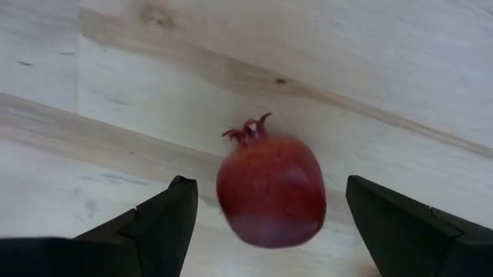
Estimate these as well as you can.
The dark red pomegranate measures 45 mm across.
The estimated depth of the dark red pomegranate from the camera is 95 mm.
